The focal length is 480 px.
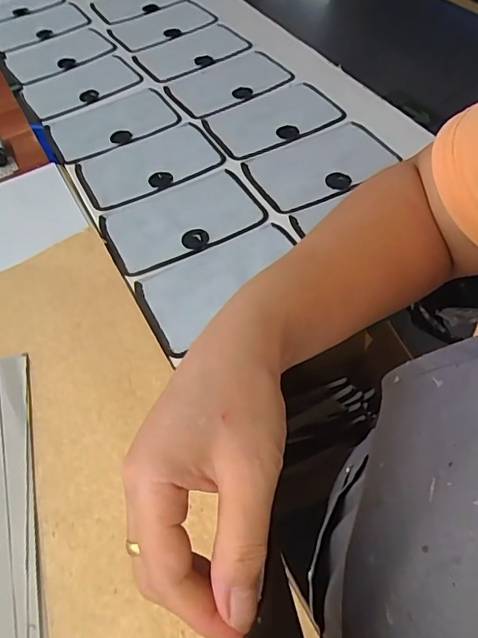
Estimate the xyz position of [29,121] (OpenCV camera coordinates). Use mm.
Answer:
(-384, -363, 874)

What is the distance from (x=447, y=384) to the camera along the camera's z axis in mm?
189

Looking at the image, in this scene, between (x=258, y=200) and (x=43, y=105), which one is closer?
(x=258, y=200)

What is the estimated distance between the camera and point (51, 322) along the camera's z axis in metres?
0.61

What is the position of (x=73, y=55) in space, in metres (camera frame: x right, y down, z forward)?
(-0.348, -0.555, 1.001)

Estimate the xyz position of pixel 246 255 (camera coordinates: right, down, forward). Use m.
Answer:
(0.010, -0.085, 0.647)

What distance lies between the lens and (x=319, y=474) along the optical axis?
1.616 feet

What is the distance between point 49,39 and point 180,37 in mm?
302

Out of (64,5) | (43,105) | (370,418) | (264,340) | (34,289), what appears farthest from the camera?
(64,5)

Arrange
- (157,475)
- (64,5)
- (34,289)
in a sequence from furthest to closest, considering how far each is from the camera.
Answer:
1. (64,5)
2. (34,289)
3. (157,475)

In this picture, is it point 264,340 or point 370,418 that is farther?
point 370,418

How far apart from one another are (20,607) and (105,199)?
0.54 meters

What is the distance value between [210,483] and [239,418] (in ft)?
0.09

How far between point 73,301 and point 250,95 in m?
0.50

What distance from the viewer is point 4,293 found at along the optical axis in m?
0.65

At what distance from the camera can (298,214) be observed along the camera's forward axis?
687 mm

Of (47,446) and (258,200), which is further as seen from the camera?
(258,200)

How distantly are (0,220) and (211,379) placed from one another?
67.4 cm

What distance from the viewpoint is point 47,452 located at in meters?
0.51

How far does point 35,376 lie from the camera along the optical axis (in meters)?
0.57

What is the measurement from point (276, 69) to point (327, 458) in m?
0.72

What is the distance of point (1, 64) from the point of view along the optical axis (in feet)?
3.35

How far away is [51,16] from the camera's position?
3.631ft
